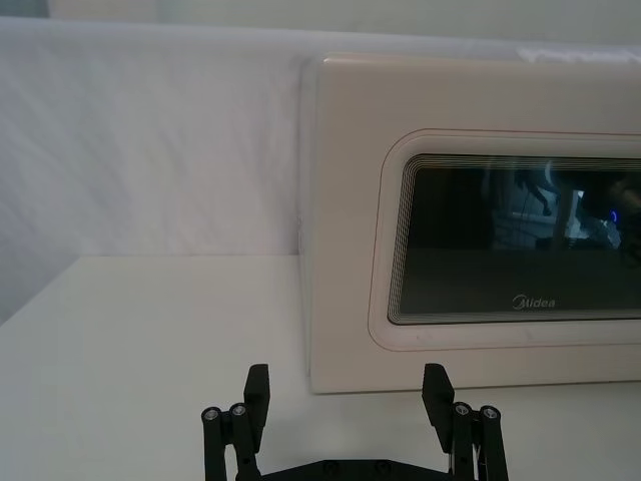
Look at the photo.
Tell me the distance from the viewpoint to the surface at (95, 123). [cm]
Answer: 47.3 centimetres.
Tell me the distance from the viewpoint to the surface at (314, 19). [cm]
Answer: 54.2 centimetres.
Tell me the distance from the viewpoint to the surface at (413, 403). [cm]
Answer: 31.9 centimetres.
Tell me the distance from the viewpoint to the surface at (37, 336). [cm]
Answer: 37.0 centimetres.
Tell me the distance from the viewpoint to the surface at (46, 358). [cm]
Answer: 34.5 centimetres.
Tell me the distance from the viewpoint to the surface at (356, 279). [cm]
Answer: 26.5 centimetres.
